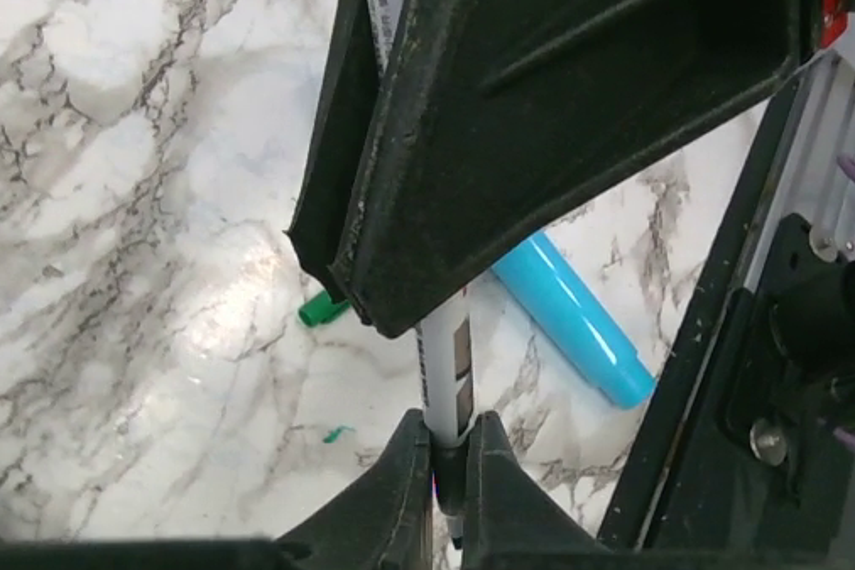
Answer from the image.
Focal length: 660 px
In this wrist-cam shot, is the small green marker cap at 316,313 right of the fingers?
nope
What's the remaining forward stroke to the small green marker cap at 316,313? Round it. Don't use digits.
twelve centimetres
